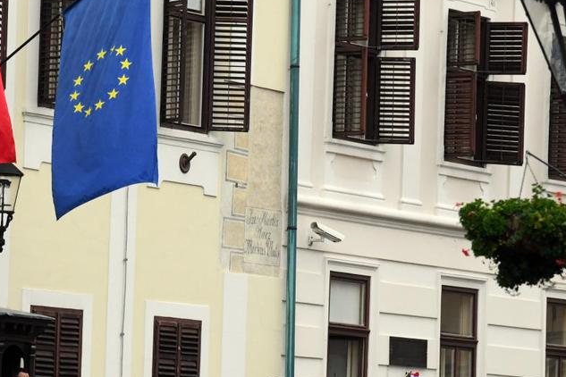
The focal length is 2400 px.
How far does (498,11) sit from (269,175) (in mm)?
5058

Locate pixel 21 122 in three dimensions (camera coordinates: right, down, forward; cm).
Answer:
(-270, -68, 2485)

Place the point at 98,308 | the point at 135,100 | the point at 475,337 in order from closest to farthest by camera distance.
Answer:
the point at 135,100, the point at 98,308, the point at 475,337

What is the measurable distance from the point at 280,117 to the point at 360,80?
1.43 m

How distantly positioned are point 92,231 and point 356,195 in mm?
4495

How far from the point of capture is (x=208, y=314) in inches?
1065

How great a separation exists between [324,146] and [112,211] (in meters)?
3.66

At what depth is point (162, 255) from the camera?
26.5 metres

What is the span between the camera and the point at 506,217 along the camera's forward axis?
85.9 ft

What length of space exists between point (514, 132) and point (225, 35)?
5.33 meters

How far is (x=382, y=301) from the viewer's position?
29293 mm

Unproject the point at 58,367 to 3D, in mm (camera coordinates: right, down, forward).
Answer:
(-2361, 1886, 25217)

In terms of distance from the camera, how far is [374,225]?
29.2 metres

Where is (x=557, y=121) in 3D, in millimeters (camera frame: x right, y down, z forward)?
(3636, -882, 31869)

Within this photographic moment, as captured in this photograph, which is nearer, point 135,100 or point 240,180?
point 135,100

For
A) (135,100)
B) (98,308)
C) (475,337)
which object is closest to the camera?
(135,100)

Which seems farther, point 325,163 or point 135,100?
point 325,163

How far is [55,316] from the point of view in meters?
25.1

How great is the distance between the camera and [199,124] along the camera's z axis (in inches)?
1060

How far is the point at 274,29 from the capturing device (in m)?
28.0

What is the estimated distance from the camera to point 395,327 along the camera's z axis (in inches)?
1162

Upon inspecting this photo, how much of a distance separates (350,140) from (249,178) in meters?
1.88

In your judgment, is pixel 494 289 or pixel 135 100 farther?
pixel 494 289
